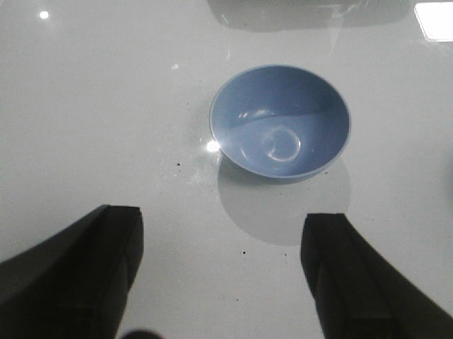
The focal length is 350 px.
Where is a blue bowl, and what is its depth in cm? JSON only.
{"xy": [279, 119], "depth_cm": 39.0}
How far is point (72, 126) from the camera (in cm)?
40.4
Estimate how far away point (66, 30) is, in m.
0.49
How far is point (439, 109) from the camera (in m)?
0.40
